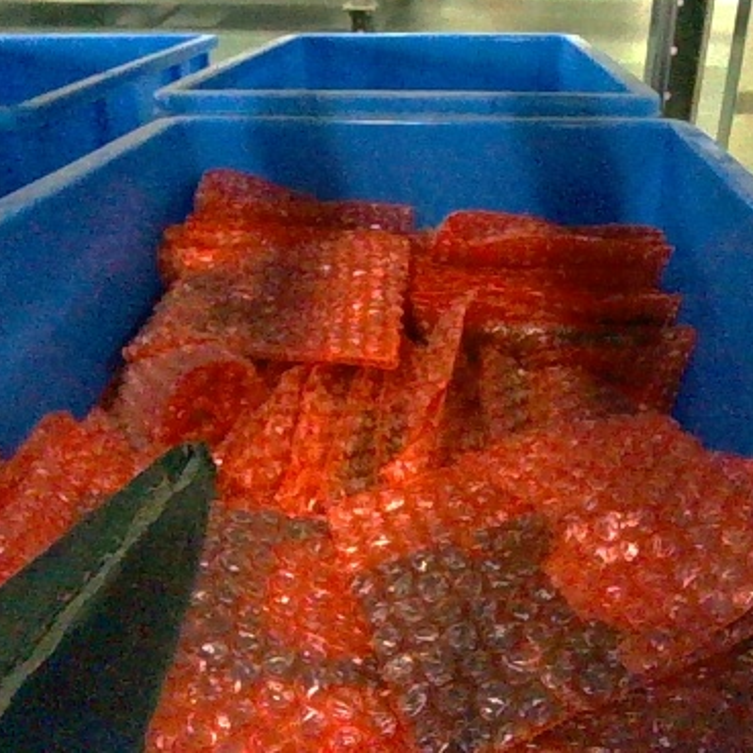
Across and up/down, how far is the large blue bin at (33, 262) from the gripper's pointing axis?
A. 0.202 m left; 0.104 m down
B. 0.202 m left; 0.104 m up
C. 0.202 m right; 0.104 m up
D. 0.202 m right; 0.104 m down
A. 0.202 m left; 0.104 m down
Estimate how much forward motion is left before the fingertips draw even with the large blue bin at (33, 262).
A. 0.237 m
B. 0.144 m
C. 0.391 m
A. 0.237 m
